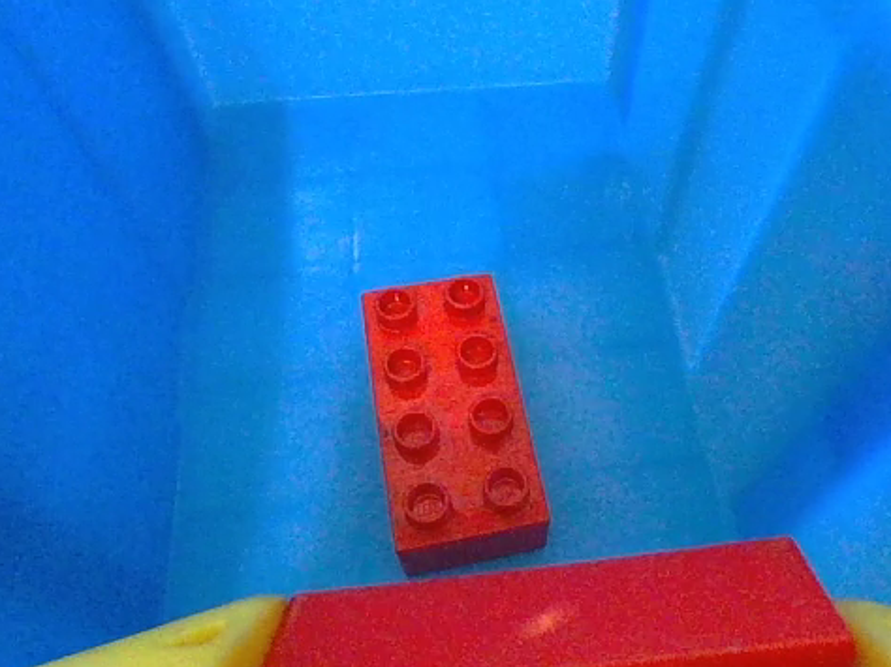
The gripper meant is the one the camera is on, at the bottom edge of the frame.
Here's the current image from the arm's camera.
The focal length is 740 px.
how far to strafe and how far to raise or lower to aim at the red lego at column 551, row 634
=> 0.1 centimeters to the left / 1.3 centimeters up
